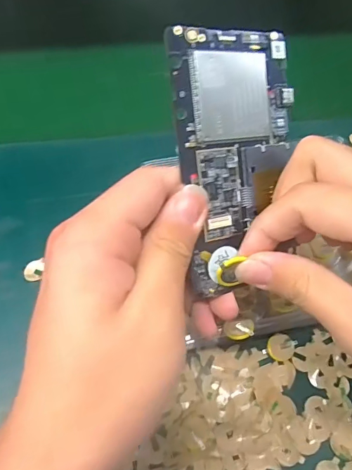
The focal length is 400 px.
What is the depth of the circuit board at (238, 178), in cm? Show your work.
Edge pixels: (202, 27), (229, 291)
Actual size ≈ 13.4 cm
Size in the image = √((229 - 202)² + (291 - 27)²) = 265 px
Distance from the camera = focal length · actual size / size in the image = 400 · 13.4 / 265 = 20.2 cm
